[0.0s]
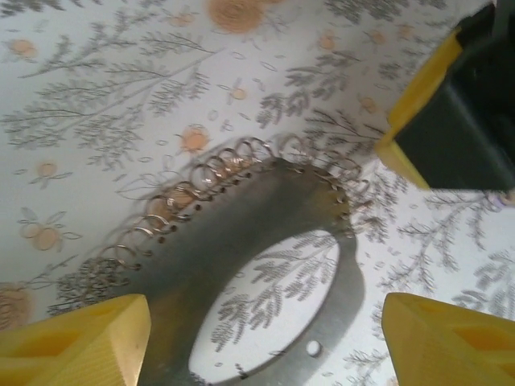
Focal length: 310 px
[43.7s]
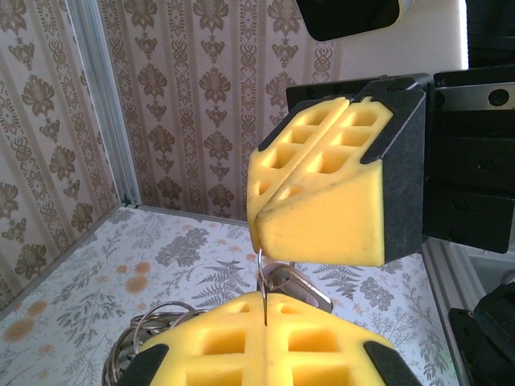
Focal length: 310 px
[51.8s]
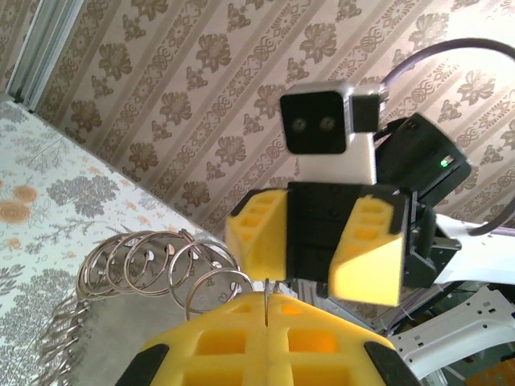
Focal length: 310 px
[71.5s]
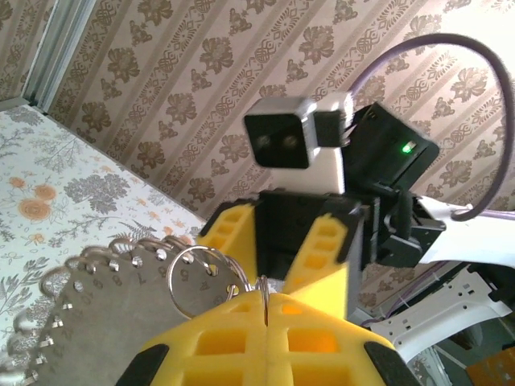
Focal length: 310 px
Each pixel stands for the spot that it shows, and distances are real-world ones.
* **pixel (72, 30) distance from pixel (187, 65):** 22.4 centimeters
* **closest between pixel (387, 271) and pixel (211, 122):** Pixel (211, 122)
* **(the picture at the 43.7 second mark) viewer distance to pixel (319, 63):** 57.6 centimeters
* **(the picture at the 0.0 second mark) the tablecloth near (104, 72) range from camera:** 21.4 centimeters
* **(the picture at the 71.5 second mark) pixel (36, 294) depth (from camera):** 37.9 centimeters
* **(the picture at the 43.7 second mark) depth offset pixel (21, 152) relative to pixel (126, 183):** -27.0 centimeters
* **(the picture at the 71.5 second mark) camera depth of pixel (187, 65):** 62.5 centimeters
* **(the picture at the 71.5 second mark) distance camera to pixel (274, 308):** 7.9 centimeters
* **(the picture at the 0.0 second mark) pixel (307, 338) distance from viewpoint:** 18.1 centimeters
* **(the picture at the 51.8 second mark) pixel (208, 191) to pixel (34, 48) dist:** 42.4 centimeters
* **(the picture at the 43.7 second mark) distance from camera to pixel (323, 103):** 12.3 centimeters
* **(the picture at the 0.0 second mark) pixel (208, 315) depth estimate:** 17.7 centimeters
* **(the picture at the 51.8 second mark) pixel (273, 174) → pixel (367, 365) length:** 63.8 centimeters
